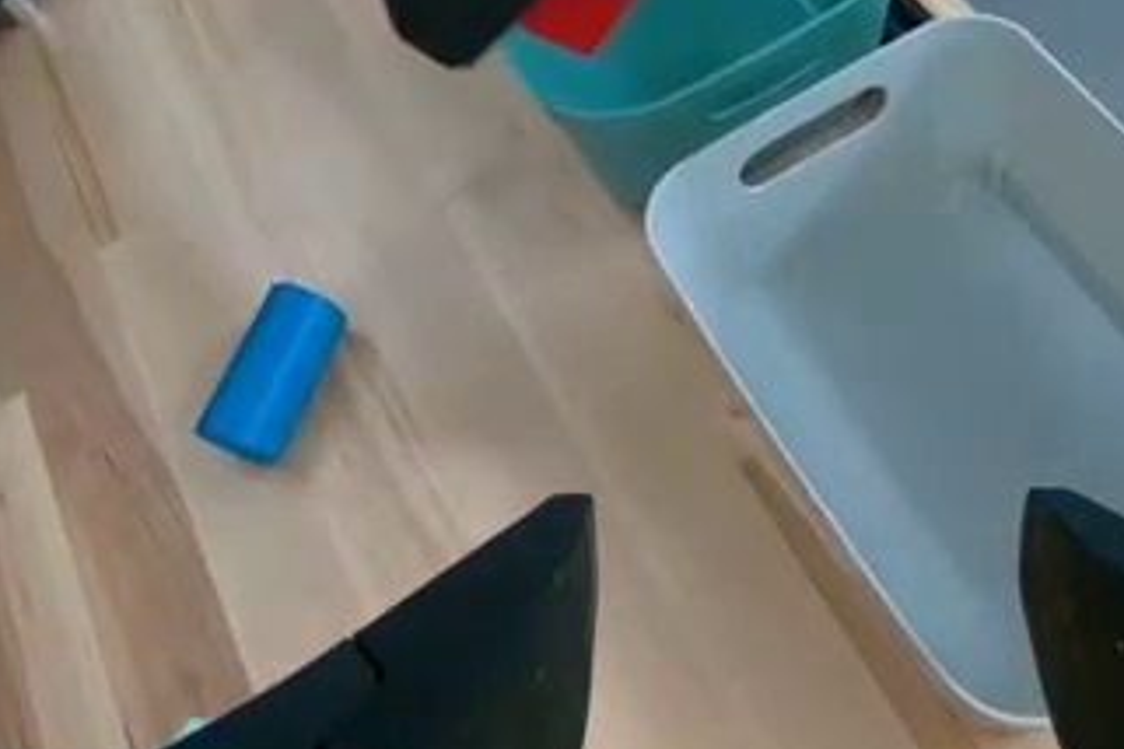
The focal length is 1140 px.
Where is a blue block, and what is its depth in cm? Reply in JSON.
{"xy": [253, 414], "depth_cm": 39.9}
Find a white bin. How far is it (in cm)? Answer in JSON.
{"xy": [992, 320], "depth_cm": 40.7}
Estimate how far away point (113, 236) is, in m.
0.473
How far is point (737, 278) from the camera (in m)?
0.410
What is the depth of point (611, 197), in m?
0.451
